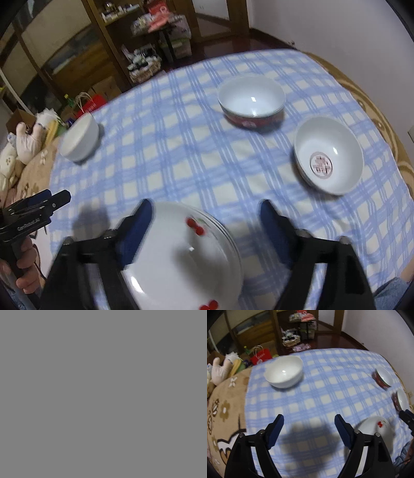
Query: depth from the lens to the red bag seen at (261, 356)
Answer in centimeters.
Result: 67.2 centimetres
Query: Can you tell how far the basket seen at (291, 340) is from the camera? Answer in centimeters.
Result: 90.0 centimetres
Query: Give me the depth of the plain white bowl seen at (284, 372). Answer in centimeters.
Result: 29.1 centimetres
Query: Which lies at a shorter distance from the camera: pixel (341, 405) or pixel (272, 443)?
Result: Pixel (272, 443)
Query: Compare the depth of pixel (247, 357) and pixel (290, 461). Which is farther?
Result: Pixel (247, 357)
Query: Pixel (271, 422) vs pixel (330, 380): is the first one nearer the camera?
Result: Yes
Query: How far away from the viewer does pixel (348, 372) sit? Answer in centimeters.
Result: 27.7 centimetres
